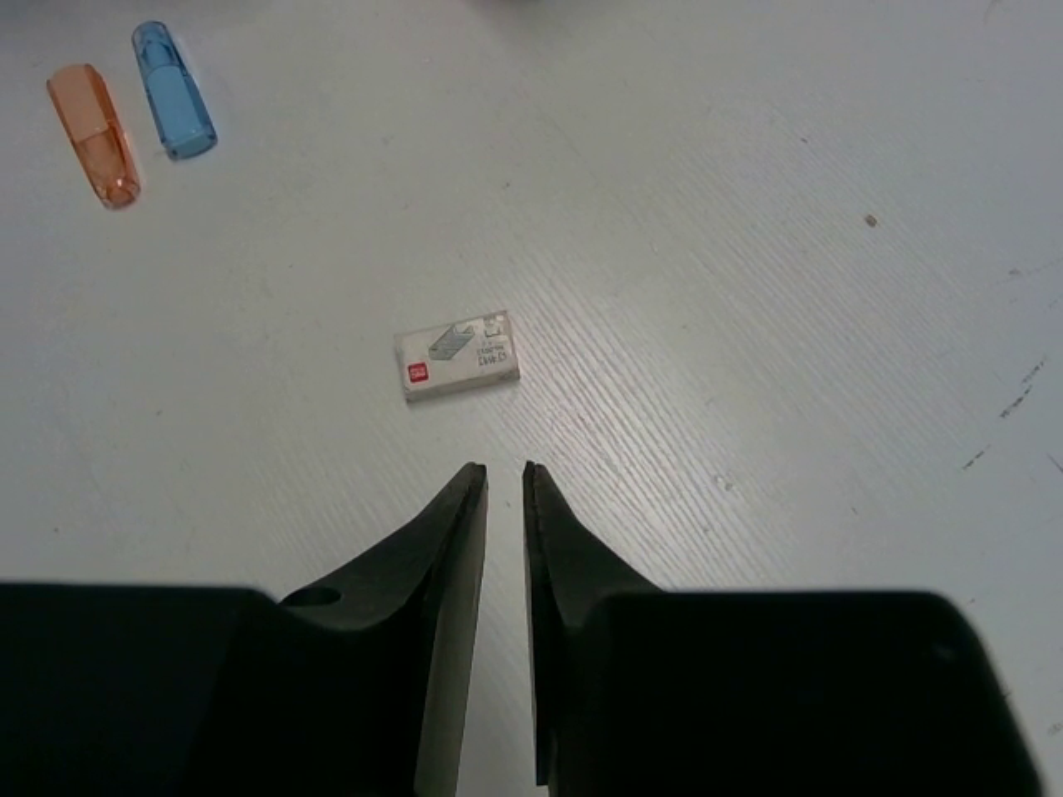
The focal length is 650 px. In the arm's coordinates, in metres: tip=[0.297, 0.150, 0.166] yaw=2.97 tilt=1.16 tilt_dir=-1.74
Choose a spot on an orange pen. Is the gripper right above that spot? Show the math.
Orange pen: pixel (83, 103)
Going straight down, the gripper lands at: (521, 536)
Error right in the picture ~ -0.236 m
Error up in the picture ~ 0.223 m
Picture right, in the arm's axes = (cos(yaw), sin(yaw)) = (cos(2.97), sin(2.97)) = (-0.985, 0.171)
Picture up, in the arm's axes = (-sin(yaw), cos(yaw)) = (-0.171, -0.985)
Move = error right * picture right + error up * picture up = -0.236 * (-0.985, 0.171) + 0.223 * (-0.171, -0.985) = (0.194, -0.260) m
Goal = tip + move = (0.297, 0.150) + (0.194, -0.260) = (0.491, -0.110) m
Distance to move = sqrt(0.194**2 + (-0.260)**2) = 0.324 m
Lined up (within 0.02 m)? 0.324 >= 0.02, so no
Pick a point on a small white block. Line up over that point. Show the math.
Small white block: pixel (470, 352)
Going straight down, the gripper lands at: (521, 536)
Error right in the picture ~ -0.023 m
Error up in the picture ~ 0.081 m
Picture right, in the arm's axes = (cos(yaw), sin(yaw)) = (cos(2.97), sin(2.97)) = (-0.985, 0.171)
Picture up, in the arm's axes = (-sin(yaw), cos(yaw)) = (-0.171, -0.985)
Move = error right * picture right + error up * picture up = -0.023 * (-0.985, 0.171) + 0.081 * (-0.171, -0.985) = (0.009, -0.084) m
Goal = tip + move = (0.297, 0.150) + (0.009, -0.084) = (0.306, 0.066) m
Distance to move = sqrt(0.009**2 + (-0.084)**2) = 0.084 m
Lined up already (within 0.02 m)? 0.084 >= 0.02, so no
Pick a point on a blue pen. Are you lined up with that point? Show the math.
Blue pen: pixel (183, 120)
Going straight down, the gripper lands at: (521, 536)
Error right in the picture ~ -0.179 m
Error up in the picture ~ 0.211 m
Picture right, in the arm's axes = (cos(yaw), sin(yaw)) = (cos(2.97), sin(2.97)) = (-0.985, 0.171)
Picture up, in the arm's axes = (-sin(yaw), cos(yaw)) = (-0.171, -0.985)
Move = error right * picture right + error up * picture up = -0.179 * (-0.985, 0.171) + 0.211 * (-0.171, -0.985) = (0.140, -0.238) m
Goal = tip + move = (0.297, 0.150) + (0.140, -0.238) = (0.437, -0.088) m
Distance to move = sqrt(0.140**2 + (-0.238)**2) = 0.276 m
Lined up (within 0.02 m)? 0.276 >= 0.02, so no
